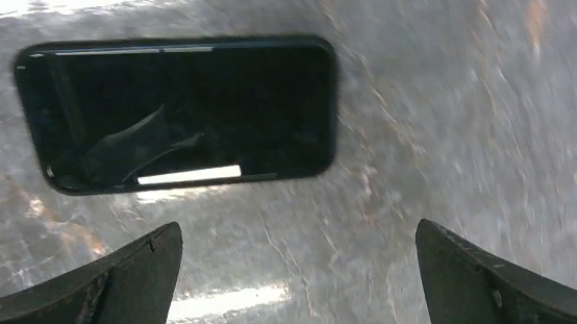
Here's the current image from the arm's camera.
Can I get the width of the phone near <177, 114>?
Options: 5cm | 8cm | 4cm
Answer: 8cm
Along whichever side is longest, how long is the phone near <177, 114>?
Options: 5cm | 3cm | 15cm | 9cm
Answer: 15cm
